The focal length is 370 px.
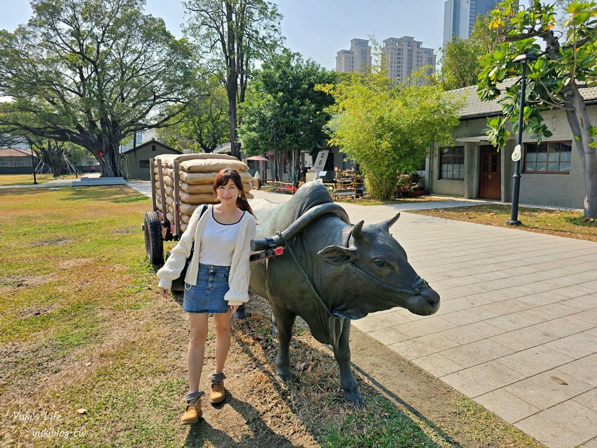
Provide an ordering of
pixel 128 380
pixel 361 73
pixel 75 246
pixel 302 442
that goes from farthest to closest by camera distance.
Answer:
pixel 361 73 > pixel 75 246 > pixel 128 380 > pixel 302 442

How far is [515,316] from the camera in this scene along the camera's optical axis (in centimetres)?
460

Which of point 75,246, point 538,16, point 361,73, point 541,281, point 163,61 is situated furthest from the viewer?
point 163,61

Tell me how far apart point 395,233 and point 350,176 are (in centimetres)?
1214

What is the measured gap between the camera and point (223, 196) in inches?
109

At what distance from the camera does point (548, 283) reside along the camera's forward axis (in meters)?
5.82

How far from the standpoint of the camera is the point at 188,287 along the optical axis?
2.77 metres

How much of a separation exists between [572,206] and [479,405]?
14.1 meters

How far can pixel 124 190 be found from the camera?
81.1 feet

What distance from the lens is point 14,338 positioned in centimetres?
399

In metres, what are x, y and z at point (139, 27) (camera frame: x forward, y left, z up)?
(29.50, 12.56, 15.56)

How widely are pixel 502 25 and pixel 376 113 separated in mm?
5560

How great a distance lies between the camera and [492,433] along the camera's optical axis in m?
2.62

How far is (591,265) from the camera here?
6770 mm

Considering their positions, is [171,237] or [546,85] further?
[546,85]

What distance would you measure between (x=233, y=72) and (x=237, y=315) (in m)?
27.9

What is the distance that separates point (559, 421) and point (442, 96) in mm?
15977

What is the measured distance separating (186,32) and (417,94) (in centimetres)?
2227

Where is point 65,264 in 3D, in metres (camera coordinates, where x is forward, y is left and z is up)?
(6.84, 4.28, -0.74)

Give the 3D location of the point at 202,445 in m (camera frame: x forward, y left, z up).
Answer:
(2.53, 0.65, -1.50)

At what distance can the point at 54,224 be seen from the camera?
11.1 metres

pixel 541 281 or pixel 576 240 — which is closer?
pixel 541 281

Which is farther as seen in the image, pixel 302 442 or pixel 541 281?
pixel 541 281
